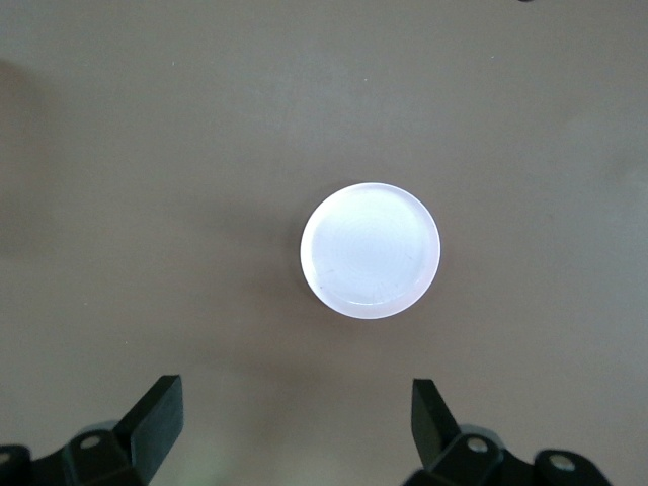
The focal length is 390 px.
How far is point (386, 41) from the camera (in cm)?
48.0
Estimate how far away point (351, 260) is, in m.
0.535
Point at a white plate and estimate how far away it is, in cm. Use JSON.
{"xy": [370, 255], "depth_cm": 53.4}
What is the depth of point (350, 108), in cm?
49.7
